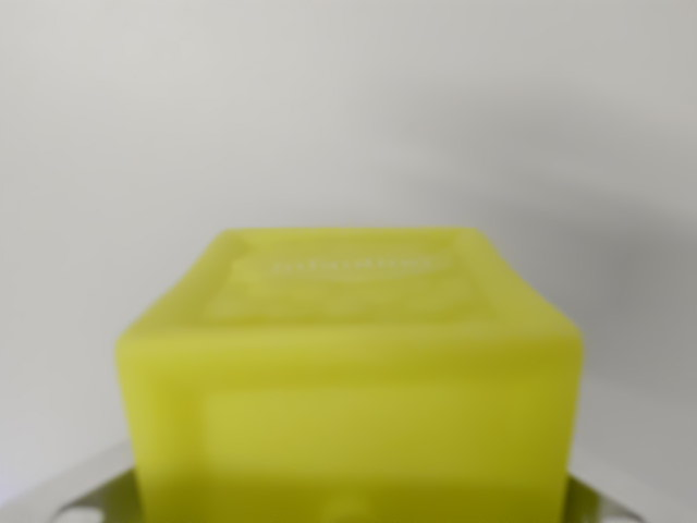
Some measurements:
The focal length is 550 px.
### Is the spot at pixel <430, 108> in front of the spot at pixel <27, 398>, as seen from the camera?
Yes.

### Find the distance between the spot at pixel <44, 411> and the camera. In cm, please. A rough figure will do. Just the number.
37

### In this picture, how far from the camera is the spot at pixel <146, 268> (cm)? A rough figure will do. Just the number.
34

